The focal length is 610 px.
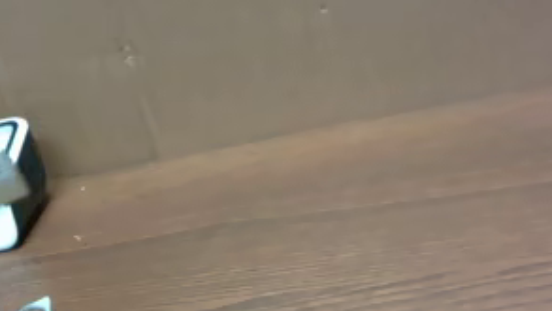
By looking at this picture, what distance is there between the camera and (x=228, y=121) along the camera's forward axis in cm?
63.0

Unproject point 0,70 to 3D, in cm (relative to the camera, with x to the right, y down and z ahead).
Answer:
(-28.9, -9.1, 60.7)

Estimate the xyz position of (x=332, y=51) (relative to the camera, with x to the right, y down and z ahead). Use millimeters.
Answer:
(49, -97, 598)

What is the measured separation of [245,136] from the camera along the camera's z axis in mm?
636

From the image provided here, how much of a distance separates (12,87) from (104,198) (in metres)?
0.163

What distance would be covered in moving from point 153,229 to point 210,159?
126mm

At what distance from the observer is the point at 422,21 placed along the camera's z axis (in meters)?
0.585

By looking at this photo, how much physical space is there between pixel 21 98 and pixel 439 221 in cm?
43.2

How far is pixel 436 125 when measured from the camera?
58.8 centimetres

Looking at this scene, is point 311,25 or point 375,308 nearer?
point 375,308

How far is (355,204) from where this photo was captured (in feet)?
1.618

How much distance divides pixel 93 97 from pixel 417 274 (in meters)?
0.376

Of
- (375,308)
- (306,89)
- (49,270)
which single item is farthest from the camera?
(306,89)

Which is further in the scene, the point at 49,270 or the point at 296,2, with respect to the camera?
the point at 296,2

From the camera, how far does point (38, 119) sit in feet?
2.074

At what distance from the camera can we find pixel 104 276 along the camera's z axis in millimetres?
464

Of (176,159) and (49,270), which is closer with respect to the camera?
(49,270)

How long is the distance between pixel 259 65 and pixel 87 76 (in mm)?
175

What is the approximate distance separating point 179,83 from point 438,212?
28.1 centimetres

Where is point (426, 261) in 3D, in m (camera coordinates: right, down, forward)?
(0.094, 0.068, 0.415)

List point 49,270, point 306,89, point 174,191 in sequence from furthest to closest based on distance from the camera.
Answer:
1. point 306,89
2. point 174,191
3. point 49,270

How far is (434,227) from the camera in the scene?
44.5 cm

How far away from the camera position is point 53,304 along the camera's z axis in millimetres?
441
